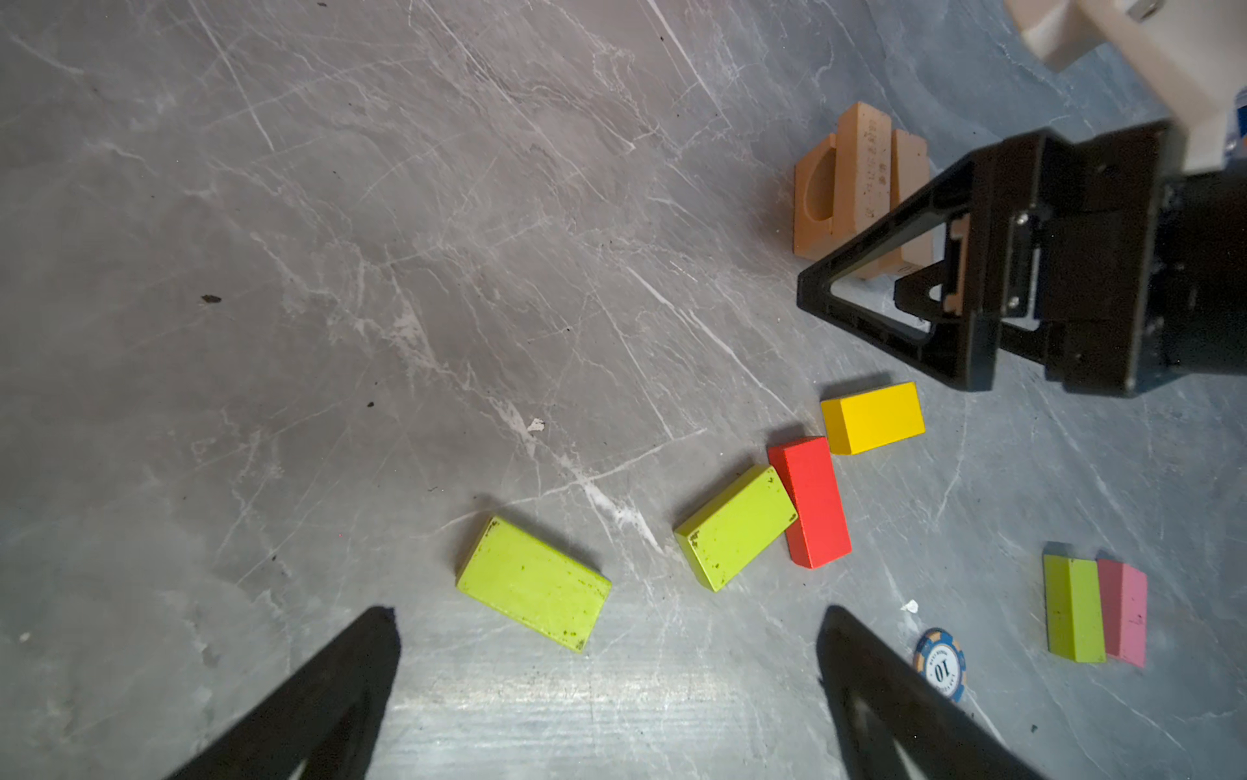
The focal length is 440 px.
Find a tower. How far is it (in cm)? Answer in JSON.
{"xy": [862, 196], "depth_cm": 23.1}
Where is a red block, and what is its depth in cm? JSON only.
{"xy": [813, 502], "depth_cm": 23.2}
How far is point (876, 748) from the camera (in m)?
0.080
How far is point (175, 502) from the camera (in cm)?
16.3
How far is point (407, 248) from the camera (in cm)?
19.9
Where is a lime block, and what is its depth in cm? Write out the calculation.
Position in the image: (534, 583)
Endpoints: (473, 551), (597, 619)
Apparent size = √((597 − 473)² + (619 − 551)²) = 141 px
Real size ≈ 6.0 cm
Distance from the camera = focal length × real size ÷ apparent size = 440 × 6.0 ÷ 141 = 18.7 cm
